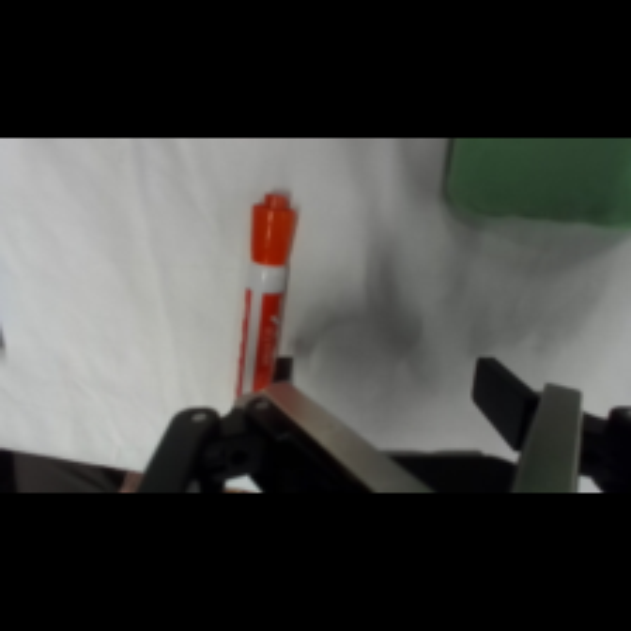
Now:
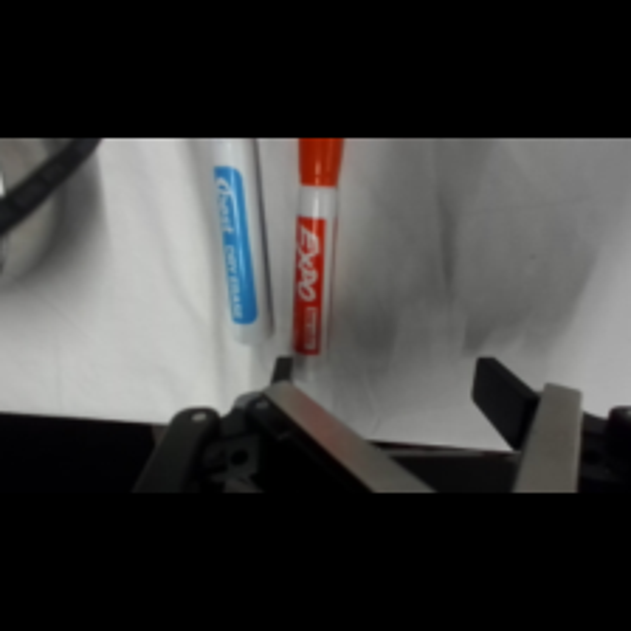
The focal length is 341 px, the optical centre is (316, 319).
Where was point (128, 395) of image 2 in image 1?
out of view
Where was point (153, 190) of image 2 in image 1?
out of view
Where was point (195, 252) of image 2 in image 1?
out of view
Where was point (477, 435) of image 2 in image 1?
hidden
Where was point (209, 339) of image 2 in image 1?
out of view
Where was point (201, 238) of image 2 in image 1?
out of view
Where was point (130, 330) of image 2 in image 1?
out of view
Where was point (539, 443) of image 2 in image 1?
on the gripper
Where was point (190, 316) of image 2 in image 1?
out of view
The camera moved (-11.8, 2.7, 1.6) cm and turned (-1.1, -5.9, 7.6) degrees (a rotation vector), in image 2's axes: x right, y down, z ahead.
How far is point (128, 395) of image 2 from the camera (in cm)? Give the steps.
Match in image 1: out of view, so can't triangulate
Estimated depth: about 19.7 cm
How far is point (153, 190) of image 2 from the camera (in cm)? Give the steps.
Match in image 1: out of view, so can't triangulate
Estimated depth: about 15.0 cm
